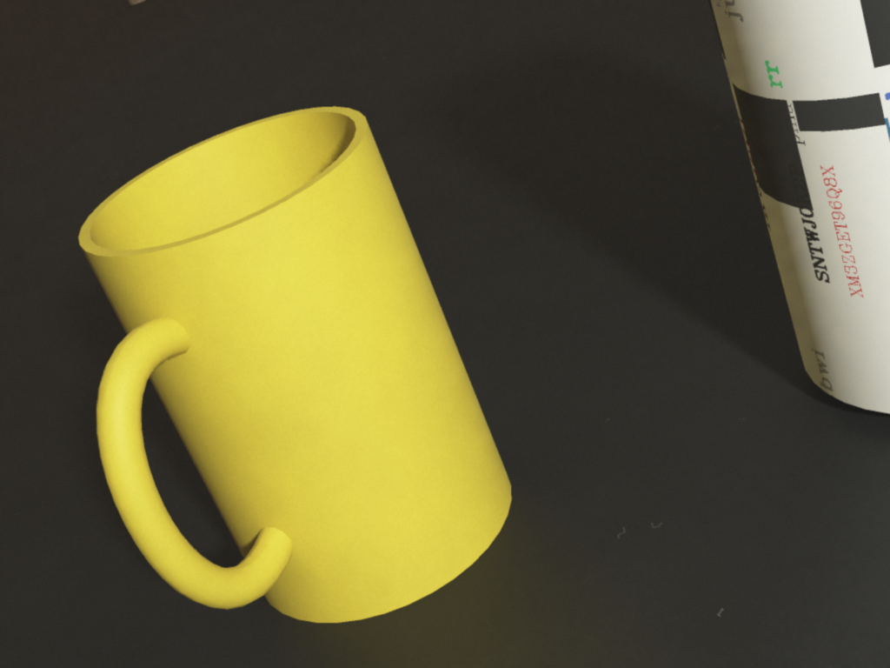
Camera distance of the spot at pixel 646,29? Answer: 0.699 metres.
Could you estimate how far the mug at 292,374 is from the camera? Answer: Around 0.322 metres.
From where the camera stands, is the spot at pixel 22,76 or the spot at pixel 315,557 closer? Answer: Closer: the spot at pixel 315,557
